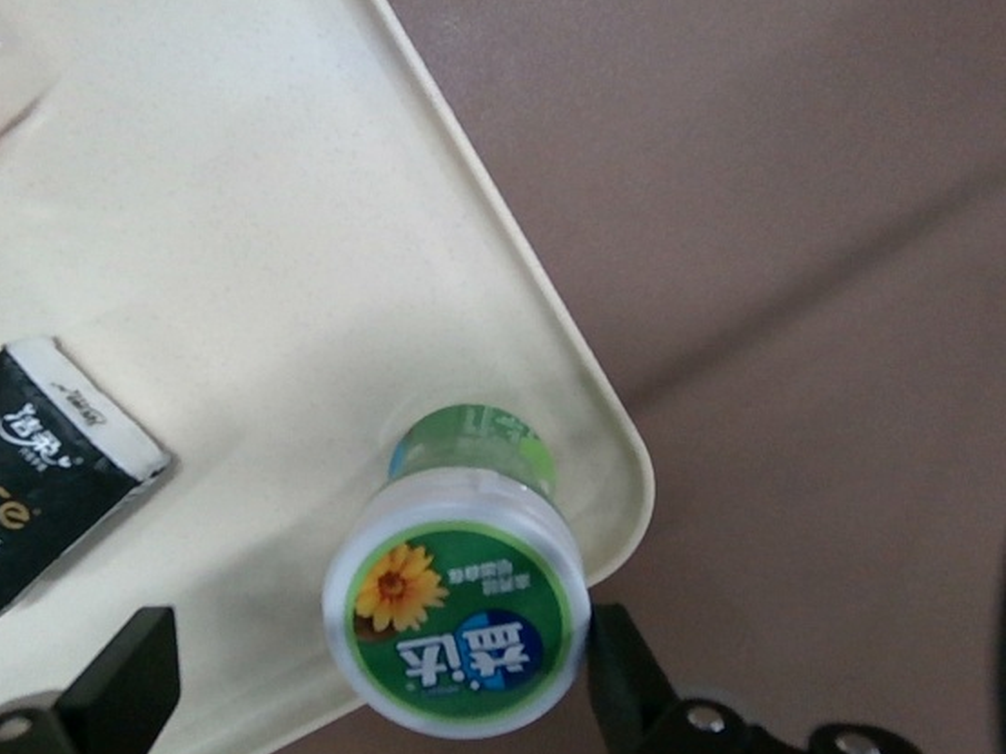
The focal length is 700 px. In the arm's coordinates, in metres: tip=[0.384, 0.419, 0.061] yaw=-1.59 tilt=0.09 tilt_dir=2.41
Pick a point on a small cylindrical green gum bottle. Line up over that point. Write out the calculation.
Small cylindrical green gum bottle: at (456, 611)
Where the gripper would land: (389, 612)
Error right in the picture ≈ 0.016 m
Error up in the picture ≈ 0.009 m
Picture right, in the arm's axes = (cos(yaw), sin(yaw)) = (cos(-1.59), sin(-1.59)) = (-0.019, -1.000)
Picture up, in the arm's axes = (-sin(yaw), cos(yaw)) = (1.000, -0.019)
Move = error right * picture right + error up * picture up = 0.016 * (-0.019, -1.000) + 0.009 * (1.000, -0.019) = (0.009, -0.016) m
Goal = tip + move = (0.384, 0.419) + (0.009, -0.016) = (0.393, 0.403) m
Length of the move = sqrt(0.009^2 + (-0.016)^2) = 0.018 m
Lined up already (within 0.02 m)? 0.018 < 0.02, so yes
